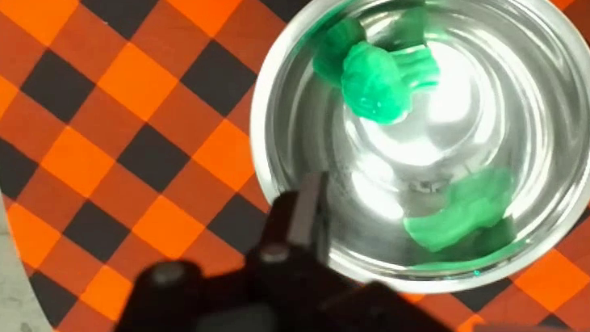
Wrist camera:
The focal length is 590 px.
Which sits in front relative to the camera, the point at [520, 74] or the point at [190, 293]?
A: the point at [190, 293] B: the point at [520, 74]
A

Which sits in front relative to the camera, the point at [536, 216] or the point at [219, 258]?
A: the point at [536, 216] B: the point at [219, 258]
A

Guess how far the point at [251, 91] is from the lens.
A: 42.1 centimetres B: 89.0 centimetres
A

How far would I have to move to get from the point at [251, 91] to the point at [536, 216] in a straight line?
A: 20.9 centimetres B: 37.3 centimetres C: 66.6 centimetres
A

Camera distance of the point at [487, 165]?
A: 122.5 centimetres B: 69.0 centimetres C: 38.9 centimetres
C

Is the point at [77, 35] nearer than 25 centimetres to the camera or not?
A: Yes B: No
B

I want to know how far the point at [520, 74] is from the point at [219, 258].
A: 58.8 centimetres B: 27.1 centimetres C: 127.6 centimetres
B

